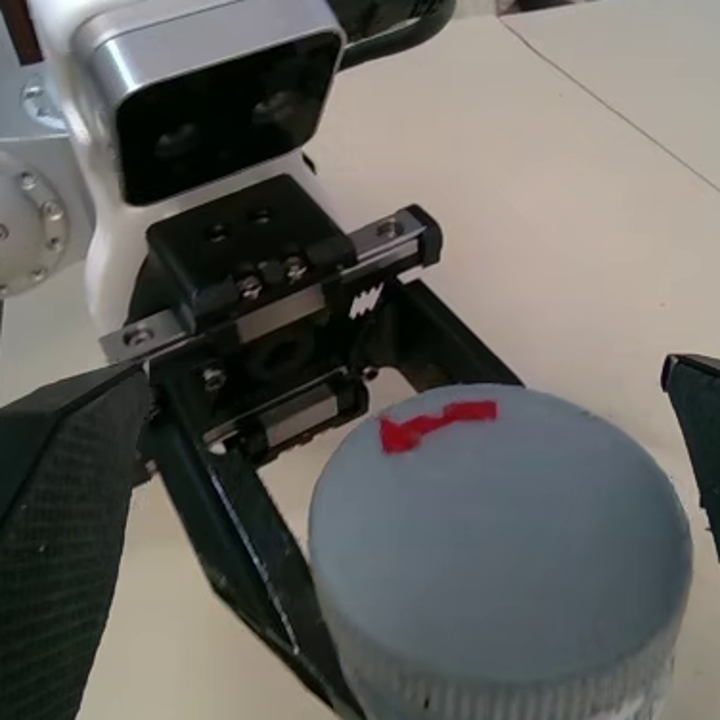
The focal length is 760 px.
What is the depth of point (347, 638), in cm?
8.5
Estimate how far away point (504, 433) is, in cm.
10.0
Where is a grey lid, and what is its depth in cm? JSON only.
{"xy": [502, 565], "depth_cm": 8.6}
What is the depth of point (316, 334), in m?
0.158
